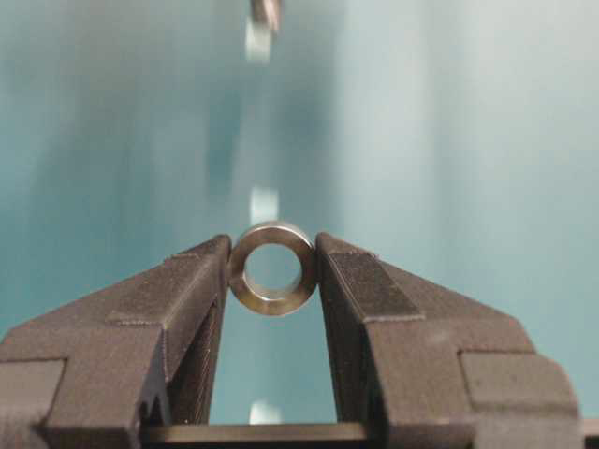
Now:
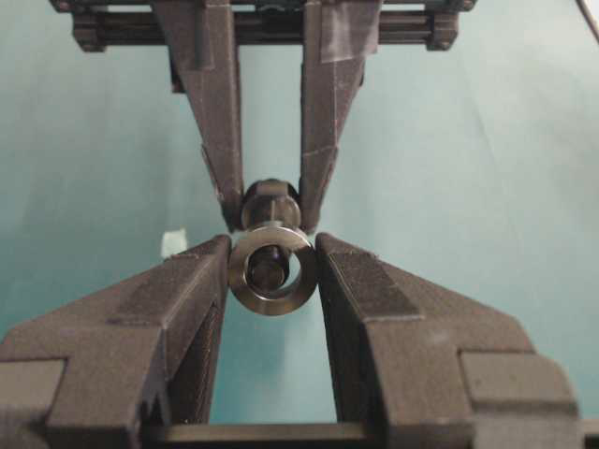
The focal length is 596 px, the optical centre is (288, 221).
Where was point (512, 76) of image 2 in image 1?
out of view
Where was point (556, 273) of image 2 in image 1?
out of view
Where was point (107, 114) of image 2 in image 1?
out of view
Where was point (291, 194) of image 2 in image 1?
moved
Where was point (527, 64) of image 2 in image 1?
out of view
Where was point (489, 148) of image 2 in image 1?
out of view
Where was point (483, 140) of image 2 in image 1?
out of view
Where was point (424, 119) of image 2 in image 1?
out of view
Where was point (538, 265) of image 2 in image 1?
out of view
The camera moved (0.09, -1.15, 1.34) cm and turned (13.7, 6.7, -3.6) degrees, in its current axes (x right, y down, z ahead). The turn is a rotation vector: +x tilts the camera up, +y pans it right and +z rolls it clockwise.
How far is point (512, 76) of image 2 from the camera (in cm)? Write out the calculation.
Same point in image 1: out of view, so can't triangulate
Depth by eye ≈ 42.7 cm
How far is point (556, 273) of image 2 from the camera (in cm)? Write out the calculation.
Same point in image 1: out of view, so can't triangulate
Depth by eye ≈ 31.8 cm
